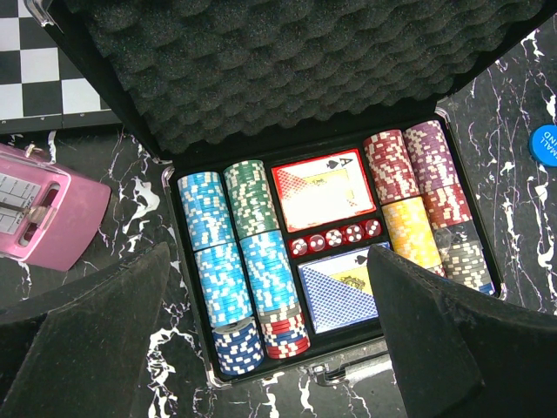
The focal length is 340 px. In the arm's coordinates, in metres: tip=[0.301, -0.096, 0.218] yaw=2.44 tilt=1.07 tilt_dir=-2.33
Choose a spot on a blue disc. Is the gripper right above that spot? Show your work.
Blue disc: pixel (544, 137)
Spot straight below the gripper: (250, 265)
Offset right in the image ≈ 0.340 m
Offset up in the image ≈ 0.152 m
Image right, in the arm's axes = (cos(yaw), sin(yaw)) = (cos(2.44), sin(2.44)) = (-0.764, 0.645)
Image up, in the arm's axes = (-sin(yaw), cos(yaw)) = (-0.645, -0.764)
Move = offset right * image right + offset up * image up = 0.340 * (-0.764, 0.645) + 0.152 * (-0.645, -0.764) = (-0.358, 0.103) m
Target = tip + move = (0.301, -0.096) + (-0.358, 0.103) = (-0.057, 0.007) m
Distance to move = sqrt((-0.358)^2 + 0.103^2) = 0.373 m
Lined up (within 0.02 m)? 0.373 >= 0.02, so no
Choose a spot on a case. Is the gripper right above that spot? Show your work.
Case: pixel (345, 353)
Spot straight below the gripper: (250, 265)
Offset right in the image ≈ 0.088 m
Offset up in the image ≈ -0.078 m
Image right, in the arm's axes = (cos(yaw), sin(yaw)) = (cos(2.44), sin(2.44)) = (-0.764, 0.645)
Image up, in the arm's axes = (-sin(yaw), cos(yaw)) = (-0.645, -0.764)
Move = offset right * image right + offset up * image up = 0.088 * (-0.764, 0.645) + (-0.078) * (-0.645, -0.764) = (-0.017, 0.116) m
Target = tip + move = (0.301, -0.096) + (-0.017, 0.116) = (0.284, 0.020) m
Distance to move = sqrt((-0.017)^2 + 0.116^2) = 0.117 m
Lined up (within 0.02 m)? 0.117 >= 0.02, so no
